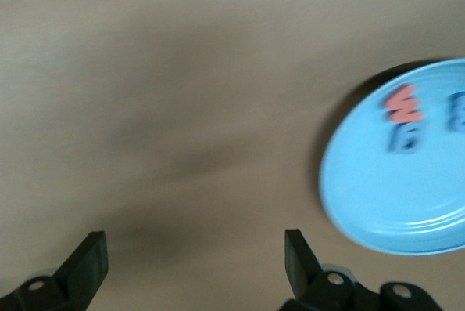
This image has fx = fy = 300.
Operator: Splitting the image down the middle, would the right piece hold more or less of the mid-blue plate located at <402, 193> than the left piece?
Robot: more
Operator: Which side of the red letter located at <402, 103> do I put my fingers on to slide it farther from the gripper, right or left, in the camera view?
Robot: left
